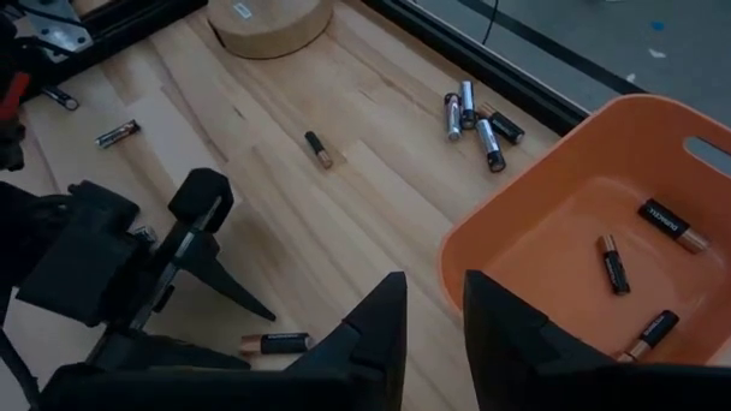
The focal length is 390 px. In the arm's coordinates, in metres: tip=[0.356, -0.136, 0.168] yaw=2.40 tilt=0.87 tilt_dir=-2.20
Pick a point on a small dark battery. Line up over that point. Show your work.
Small dark battery: at (613, 263)
Where the gripper would land: (438, 372)
Offset right in the image ≈ 0.128 m
Offset up in the image ≈ 0.068 m
Image right, in the arm's axes = (cos(yaw), sin(yaw)) = (cos(2.40), sin(2.40)) = (-0.737, 0.675)
Image up, in the arm's axes = (-sin(yaw), cos(yaw)) = (-0.675, -0.737)
Move = offset right × image right + offset up × image up = 0.128 × (-0.737, 0.675) + 0.068 × (-0.675, -0.737) = (-0.140, 0.036) m
Goal = tip + move = (0.356, -0.136) + (-0.140, 0.036) = (0.216, -0.100) m
Distance to move = √((-0.140)² + 0.036²) = 0.145 m
Lined up to begin with (within 0.02 m)? 0.145 ≥ 0.02, so no
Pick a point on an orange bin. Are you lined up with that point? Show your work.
Orange bin: at (620, 162)
Where the gripper would land: (438, 372)
Offset right in the image ≈ 0.149 m
Offset up in the image ≈ 0.144 m
Image right, in the arm's axes = (cos(yaw), sin(yaw)) = (cos(2.40), sin(2.40)) = (-0.737, 0.675)
Image up, in the arm's axes = (-sin(yaw), cos(yaw)) = (-0.675, -0.737)
Move = offset right × image right + offset up × image up = 0.149 × (-0.737, 0.675) + 0.144 × (-0.675, -0.737) = (-0.207, -0.006) m
Goal = tip + move = (0.356, -0.136) + (-0.207, -0.006) = (0.149, -0.142) m
Distance to move = √((-0.207)² + (-0.006)²) = 0.207 m
Lined up (within 0.02 m)? 0.207 ≥ 0.02, so no
